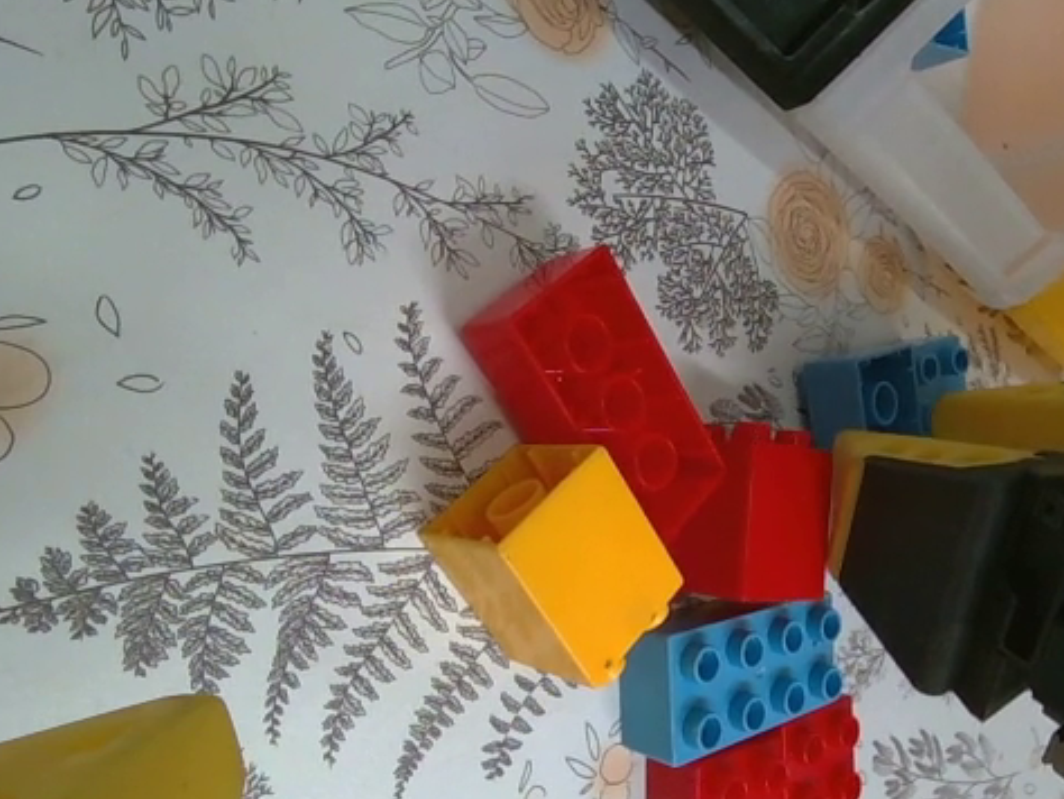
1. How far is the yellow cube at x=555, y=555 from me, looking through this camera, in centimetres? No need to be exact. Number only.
17
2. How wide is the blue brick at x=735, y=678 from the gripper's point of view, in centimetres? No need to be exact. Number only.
3
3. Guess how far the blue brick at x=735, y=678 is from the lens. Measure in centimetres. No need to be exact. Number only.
22
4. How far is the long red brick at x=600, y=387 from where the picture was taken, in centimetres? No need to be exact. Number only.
19
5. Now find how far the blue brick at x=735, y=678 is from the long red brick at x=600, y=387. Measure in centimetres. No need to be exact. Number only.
8
